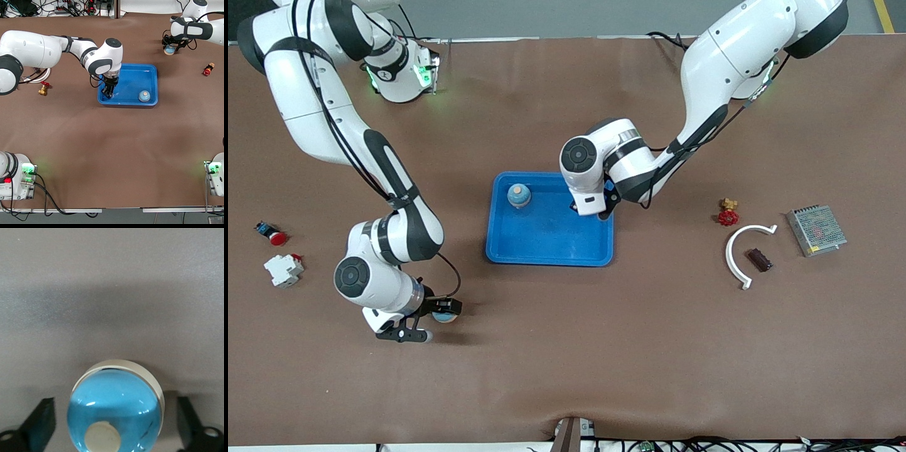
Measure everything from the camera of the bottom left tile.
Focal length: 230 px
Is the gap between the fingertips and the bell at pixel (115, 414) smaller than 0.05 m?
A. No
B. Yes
B
